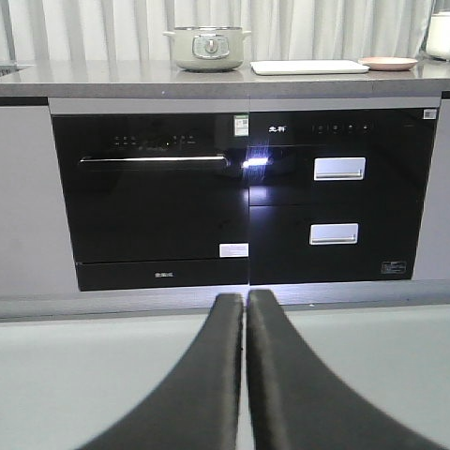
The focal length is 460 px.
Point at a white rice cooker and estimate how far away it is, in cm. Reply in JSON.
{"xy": [202, 49], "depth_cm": 149.1}
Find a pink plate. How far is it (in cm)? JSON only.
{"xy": [377, 63], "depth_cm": 155.2}
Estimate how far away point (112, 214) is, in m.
1.501
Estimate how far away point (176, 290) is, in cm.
164.4
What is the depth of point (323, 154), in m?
1.471
